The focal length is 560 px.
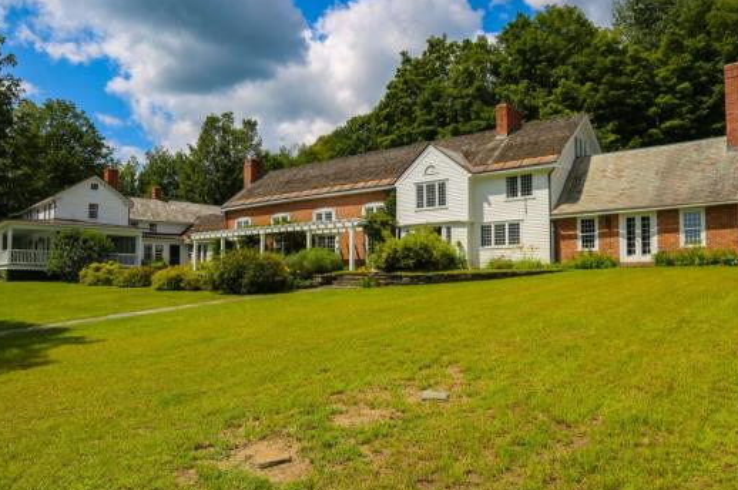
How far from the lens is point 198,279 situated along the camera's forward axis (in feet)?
78.1

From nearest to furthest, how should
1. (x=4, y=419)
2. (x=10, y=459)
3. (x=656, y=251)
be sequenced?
(x=10, y=459) < (x=4, y=419) < (x=656, y=251)

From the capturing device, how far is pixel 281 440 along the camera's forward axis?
5337 mm

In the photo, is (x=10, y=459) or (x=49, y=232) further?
(x=49, y=232)

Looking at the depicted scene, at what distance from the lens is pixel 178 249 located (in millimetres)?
49929

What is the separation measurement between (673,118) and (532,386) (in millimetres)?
39357

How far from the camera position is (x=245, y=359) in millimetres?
8544

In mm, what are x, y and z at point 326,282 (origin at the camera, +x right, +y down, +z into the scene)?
(-1799, 1616, 23626)

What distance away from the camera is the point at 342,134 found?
221 feet

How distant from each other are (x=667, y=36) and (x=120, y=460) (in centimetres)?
4650

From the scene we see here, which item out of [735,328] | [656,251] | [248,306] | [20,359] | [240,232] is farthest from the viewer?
[240,232]

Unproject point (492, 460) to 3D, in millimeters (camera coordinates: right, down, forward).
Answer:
(1033, 1813, 4659)

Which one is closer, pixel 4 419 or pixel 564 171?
pixel 4 419

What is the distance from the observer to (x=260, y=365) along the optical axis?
8077 mm

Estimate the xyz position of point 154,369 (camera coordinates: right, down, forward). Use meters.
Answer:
(-3.27, 1.90, 8.33)

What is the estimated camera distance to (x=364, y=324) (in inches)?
435

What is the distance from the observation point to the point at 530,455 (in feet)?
15.5

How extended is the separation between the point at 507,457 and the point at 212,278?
63.1 ft

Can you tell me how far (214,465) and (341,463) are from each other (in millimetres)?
1148

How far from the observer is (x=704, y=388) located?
5.94 meters

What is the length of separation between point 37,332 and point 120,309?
14.4 ft

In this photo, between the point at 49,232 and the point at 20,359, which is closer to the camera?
the point at 20,359

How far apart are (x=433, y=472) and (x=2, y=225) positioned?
39.5m
